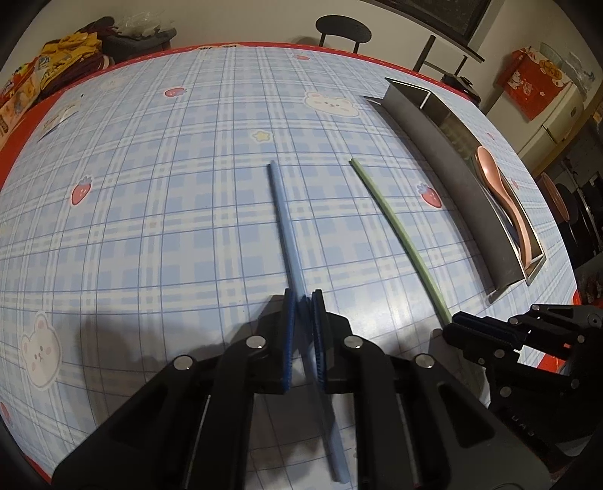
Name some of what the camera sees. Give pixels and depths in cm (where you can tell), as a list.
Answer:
- long blue chopstick (285, 225): 15.2 cm
- blue plaid cloth (169, 188): 14.8 cm
- stool (343, 29)
- green chopstick (392, 222): 17.1 cm

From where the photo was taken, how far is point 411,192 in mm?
194

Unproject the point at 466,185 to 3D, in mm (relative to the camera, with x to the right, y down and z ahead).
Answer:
(161, -55, 182)

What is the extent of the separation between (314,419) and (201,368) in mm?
75

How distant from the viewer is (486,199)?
0.16m

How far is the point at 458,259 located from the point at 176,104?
0.32 m

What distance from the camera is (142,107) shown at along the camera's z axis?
18.7 centimetres

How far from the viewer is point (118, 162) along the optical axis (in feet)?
0.49

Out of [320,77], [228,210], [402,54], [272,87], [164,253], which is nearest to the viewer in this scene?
[164,253]

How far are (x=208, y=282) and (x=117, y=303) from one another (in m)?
0.06

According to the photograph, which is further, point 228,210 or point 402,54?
point 402,54

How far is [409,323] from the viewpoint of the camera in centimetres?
13.8

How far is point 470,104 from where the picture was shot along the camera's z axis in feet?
1.47

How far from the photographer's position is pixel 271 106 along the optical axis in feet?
0.70

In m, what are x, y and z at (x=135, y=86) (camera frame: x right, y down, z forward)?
(-0.237, -0.222, 0.209)

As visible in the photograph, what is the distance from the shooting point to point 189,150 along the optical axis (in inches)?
6.59

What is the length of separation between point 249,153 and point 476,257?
22.8cm

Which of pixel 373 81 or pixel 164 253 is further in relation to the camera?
pixel 373 81
